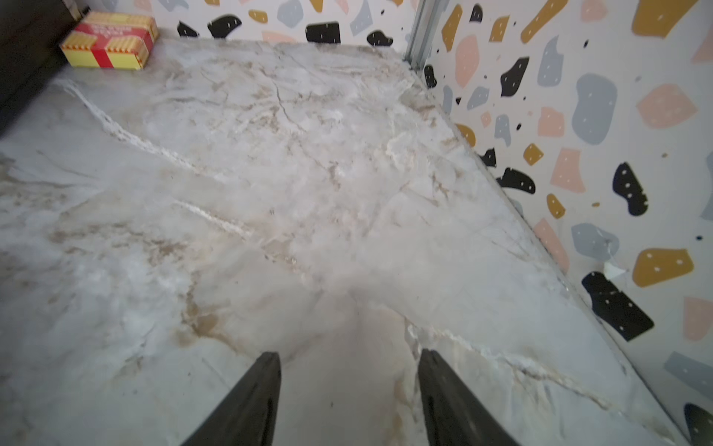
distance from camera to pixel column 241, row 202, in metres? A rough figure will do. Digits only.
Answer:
0.21
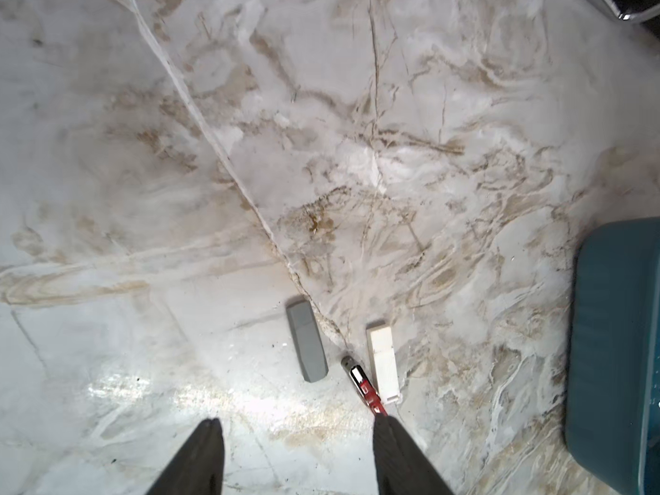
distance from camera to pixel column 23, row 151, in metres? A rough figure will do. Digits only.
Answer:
0.16
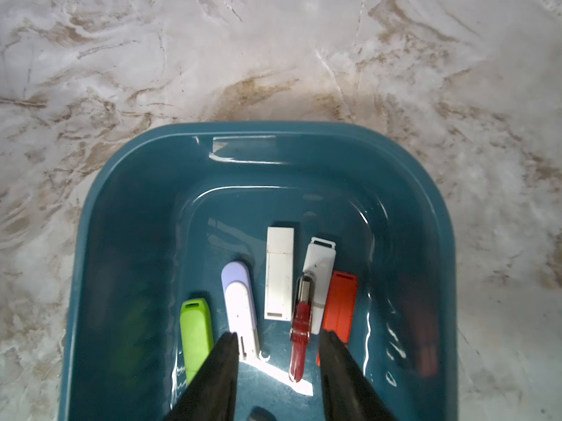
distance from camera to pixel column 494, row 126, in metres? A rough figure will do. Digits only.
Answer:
0.15
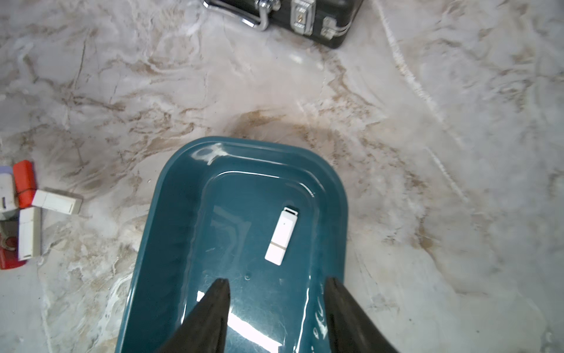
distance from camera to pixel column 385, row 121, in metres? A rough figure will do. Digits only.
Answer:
0.24
